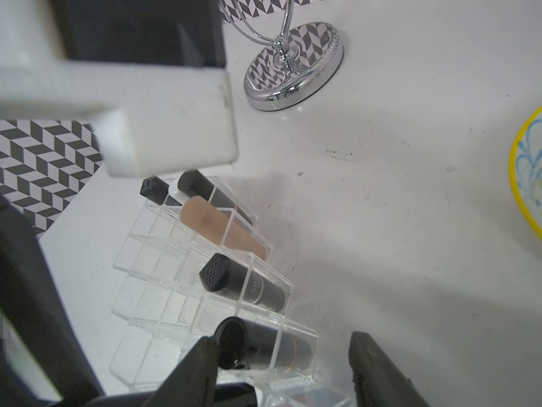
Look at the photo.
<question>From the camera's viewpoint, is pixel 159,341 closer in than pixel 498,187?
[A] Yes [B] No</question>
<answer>B</answer>
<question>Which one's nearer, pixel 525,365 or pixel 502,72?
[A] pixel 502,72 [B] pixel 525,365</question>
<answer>B</answer>
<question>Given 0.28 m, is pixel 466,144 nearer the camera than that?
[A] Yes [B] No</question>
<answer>A</answer>
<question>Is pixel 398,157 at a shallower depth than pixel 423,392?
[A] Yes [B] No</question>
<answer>B</answer>
